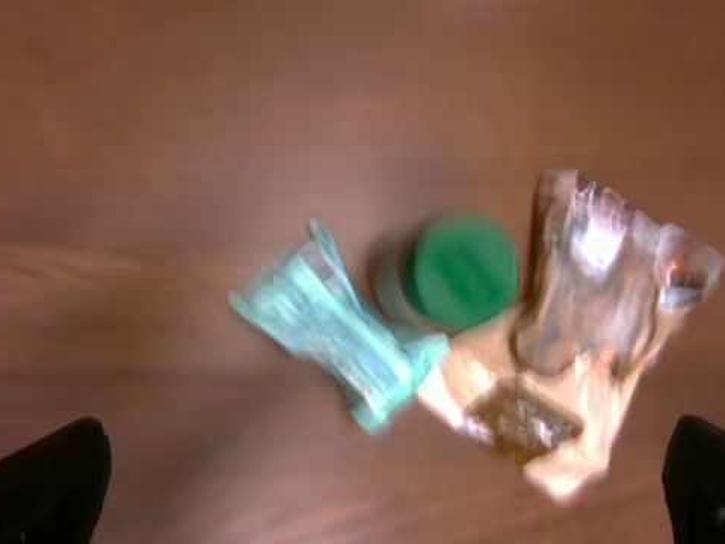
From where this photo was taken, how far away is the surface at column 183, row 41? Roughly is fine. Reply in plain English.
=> Relative to the camera, the surface at column 183, row 41 sits at a depth of 32 centimeters.
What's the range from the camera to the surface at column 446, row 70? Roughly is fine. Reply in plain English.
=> The z-distance from the camera to the surface at column 446, row 70 is 36 centimeters.
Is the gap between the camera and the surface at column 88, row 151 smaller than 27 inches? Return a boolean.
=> True
